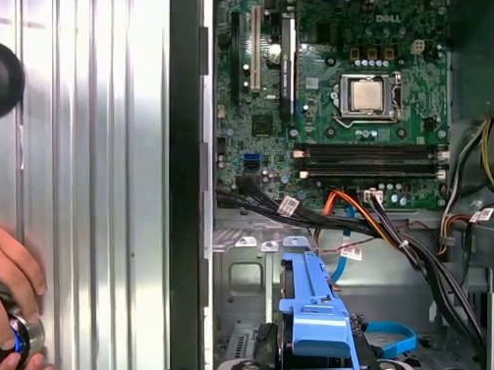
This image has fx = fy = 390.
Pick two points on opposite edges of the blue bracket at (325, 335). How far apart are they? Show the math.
Actual size: about 2.0 cm
Edge pixels: (292, 339), (352, 333)
Apparent size = sqrt((352 - 292)^2 + (339 - 333)^2) = 60 px
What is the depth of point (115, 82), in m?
0.42
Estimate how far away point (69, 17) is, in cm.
41.8
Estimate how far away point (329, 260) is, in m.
0.37
